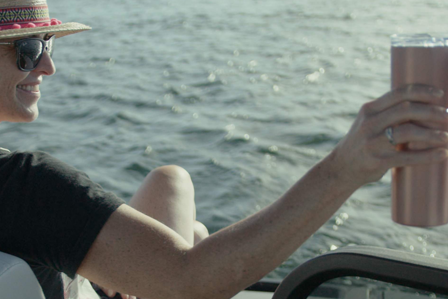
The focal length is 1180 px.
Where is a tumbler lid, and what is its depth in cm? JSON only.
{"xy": [423, 39], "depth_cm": 135.7}
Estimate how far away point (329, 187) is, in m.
1.494
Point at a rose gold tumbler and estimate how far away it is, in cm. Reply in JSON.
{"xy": [434, 177], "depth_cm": 136.1}
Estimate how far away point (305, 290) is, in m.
1.776
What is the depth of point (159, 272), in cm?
162.5
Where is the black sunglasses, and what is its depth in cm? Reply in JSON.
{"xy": [27, 51], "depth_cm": 183.0}
